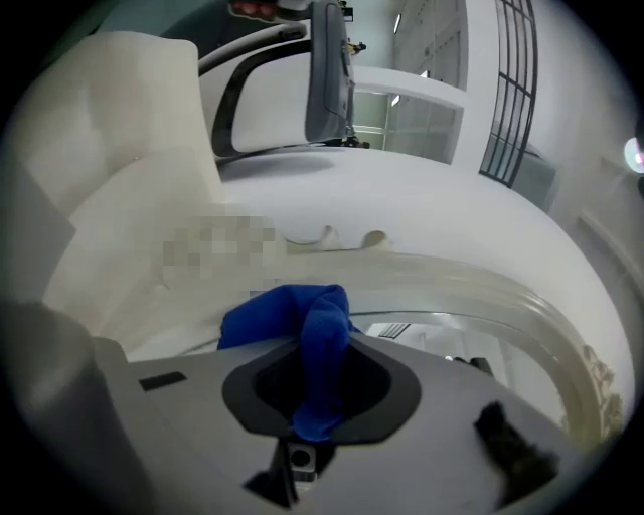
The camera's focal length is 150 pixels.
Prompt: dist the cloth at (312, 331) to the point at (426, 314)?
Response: 4.6 inches

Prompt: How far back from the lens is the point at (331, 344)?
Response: 3.0 inches

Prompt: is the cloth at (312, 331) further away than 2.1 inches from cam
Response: yes

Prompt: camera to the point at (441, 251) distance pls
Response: 7.9 inches

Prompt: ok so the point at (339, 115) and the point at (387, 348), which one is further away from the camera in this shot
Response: the point at (339, 115)

